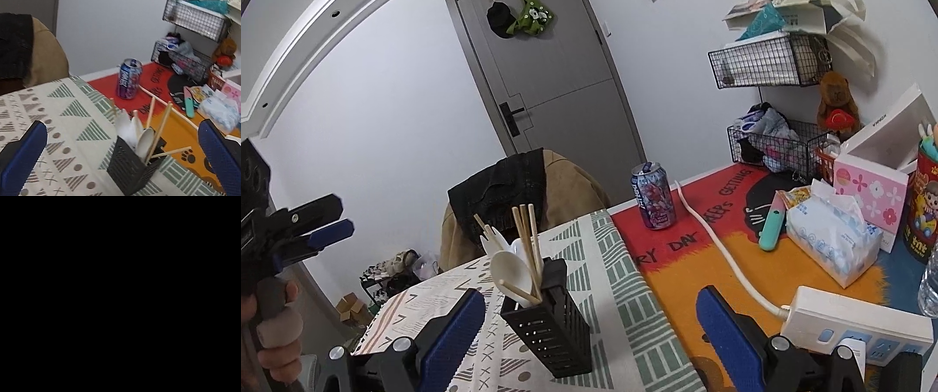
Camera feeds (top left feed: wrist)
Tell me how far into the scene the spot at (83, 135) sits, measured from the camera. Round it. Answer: About 43 centimeters
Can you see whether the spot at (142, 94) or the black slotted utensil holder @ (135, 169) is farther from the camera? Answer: The spot at (142, 94)
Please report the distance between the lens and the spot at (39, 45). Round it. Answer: About 57 centimeters
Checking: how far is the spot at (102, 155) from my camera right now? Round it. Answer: About 40 centimeters
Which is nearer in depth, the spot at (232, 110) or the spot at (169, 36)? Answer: The spot at (232, 110)
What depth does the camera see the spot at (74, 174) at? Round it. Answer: About 35 centimeters
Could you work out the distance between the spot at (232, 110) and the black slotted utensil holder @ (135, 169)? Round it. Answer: About 40 centimeters
